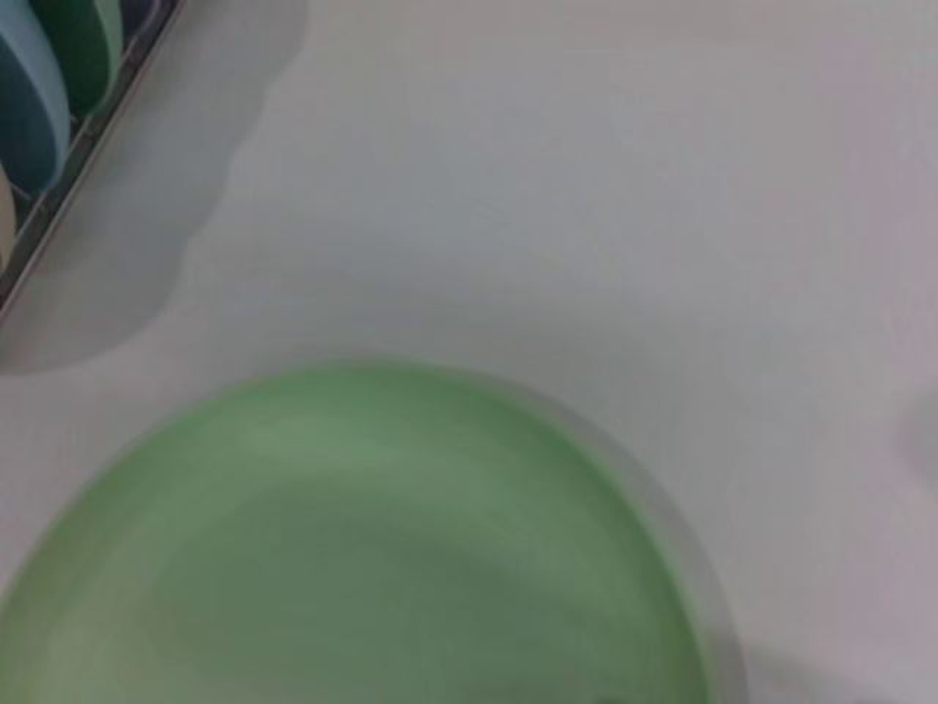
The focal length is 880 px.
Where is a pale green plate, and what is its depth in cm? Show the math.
Position in the image: (359, 534)
Endpoints: (50, 533), (647, 533)
Size in pixels = 647 - 50 = 597 px
True size ≈ 18.6 cm
Distance = focal length · true size / size in pixels = 880 · 18.6 / 597 = 27.4 cm
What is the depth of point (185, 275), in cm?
32.4
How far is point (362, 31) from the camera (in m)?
0.356
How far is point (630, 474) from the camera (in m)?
0.256
